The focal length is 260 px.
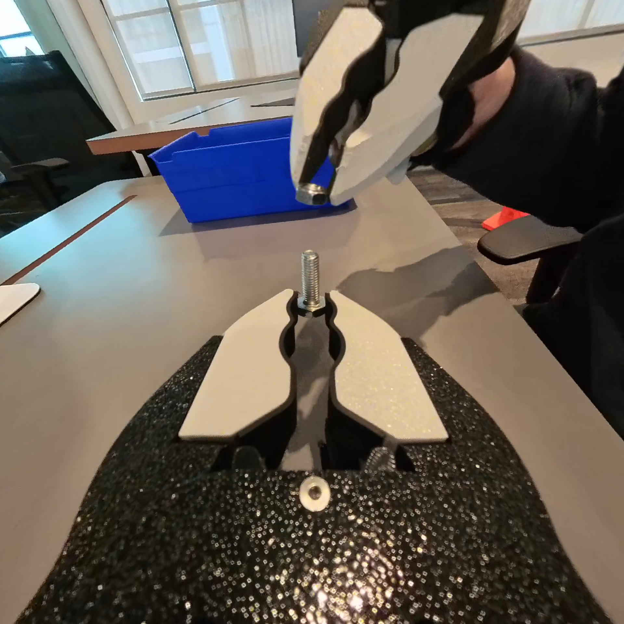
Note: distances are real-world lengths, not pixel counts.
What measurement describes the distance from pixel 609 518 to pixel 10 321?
0.510m

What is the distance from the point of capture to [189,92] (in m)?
3.289

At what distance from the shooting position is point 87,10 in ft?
9.208

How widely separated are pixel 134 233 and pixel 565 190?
0.553 m

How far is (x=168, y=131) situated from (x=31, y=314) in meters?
0.565

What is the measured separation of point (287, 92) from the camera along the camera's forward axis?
1334mm

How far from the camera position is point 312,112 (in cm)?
11.7

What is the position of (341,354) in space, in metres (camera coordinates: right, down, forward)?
(0.010, 0.015, 0.090)

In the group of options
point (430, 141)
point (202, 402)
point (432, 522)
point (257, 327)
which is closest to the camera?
point (432, 522)

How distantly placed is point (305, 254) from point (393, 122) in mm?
63

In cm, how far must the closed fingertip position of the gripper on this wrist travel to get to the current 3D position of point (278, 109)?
87.5

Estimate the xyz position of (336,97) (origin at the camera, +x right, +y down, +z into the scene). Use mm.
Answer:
(11, -95, 116)

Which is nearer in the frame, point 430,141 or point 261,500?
point 261,500

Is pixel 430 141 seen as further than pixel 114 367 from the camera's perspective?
No

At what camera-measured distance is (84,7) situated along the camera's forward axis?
2787mm

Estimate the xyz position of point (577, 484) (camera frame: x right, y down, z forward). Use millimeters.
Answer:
(136, 88, 134)

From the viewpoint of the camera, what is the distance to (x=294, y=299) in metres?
0.118

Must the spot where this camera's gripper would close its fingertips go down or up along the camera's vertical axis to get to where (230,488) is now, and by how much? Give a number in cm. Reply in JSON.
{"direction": "down", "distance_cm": 4.3}

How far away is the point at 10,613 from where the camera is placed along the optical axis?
0.397 feet

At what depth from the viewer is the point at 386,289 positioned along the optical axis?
10.38 inches

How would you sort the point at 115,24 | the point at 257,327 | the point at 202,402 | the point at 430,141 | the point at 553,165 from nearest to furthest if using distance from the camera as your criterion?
the point at 202,402
the point at 257,327
the point at 430,141
the point at 553,165
the point at 115,24

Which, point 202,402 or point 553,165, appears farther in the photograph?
point 553,165

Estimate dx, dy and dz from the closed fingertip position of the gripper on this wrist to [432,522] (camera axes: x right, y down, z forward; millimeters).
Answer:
(21, 46, -98)

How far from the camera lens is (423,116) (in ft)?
0.344

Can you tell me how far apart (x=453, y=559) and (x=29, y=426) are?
278mm

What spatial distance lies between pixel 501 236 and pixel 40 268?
690 mm

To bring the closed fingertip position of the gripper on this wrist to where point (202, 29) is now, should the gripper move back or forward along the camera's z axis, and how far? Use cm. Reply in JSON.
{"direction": "forward", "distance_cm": 279.8}
